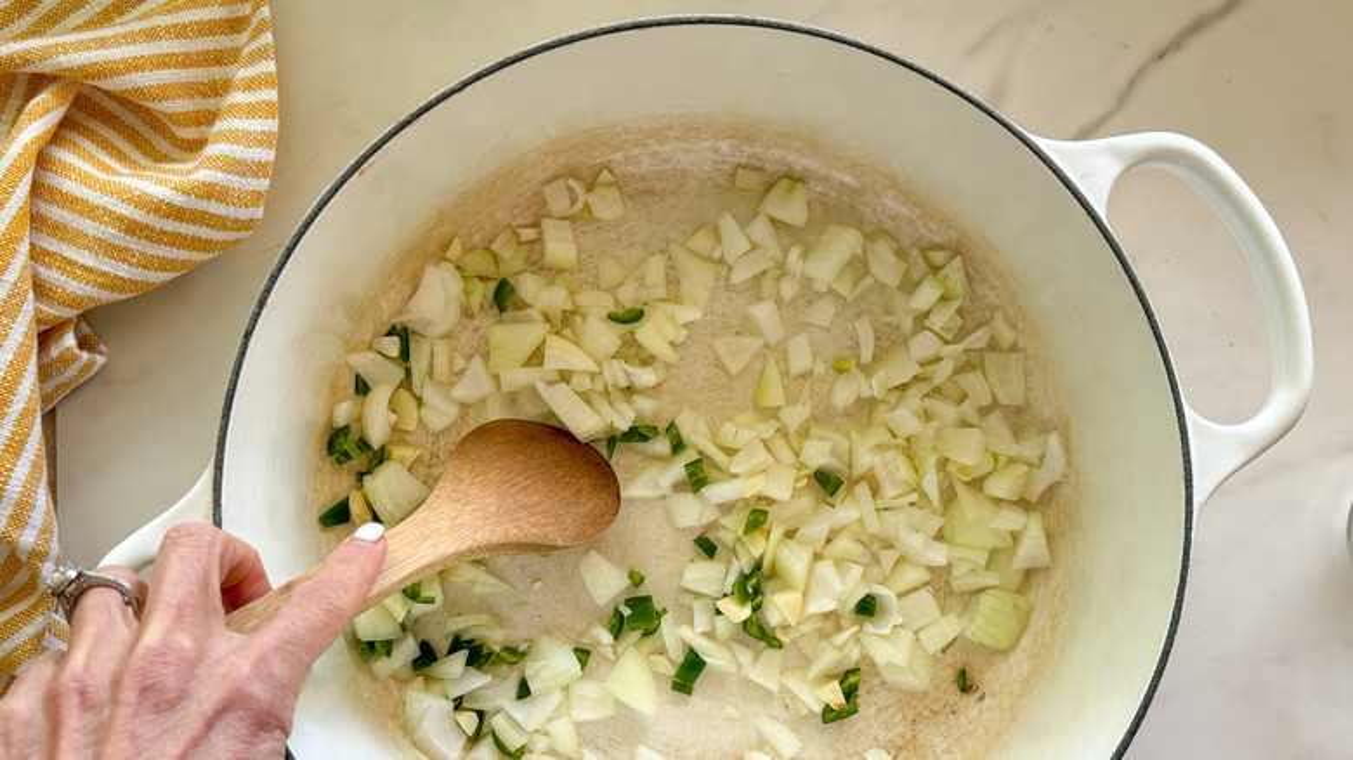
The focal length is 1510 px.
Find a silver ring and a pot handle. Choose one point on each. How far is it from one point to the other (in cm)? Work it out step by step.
Silver ring: at (84, 583), depth ≈ 40.1 cm
Pot handle: at (1263, 268), depth ≈ 44.2 cm
Offset in the image plane ≈ 33.9 cm
Depth offset = 44.2 - 40.1 = 4.1 cm
Straight-line distance = √(offset in the image plane² + depth offset²) = √(33.9² + 4.1²) = 34.1 cm
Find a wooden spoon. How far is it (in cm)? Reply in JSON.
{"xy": [486, 511], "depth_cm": 47.7}
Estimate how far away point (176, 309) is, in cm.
49.9
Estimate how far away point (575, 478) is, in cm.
49.5
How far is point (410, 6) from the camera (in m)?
0.499
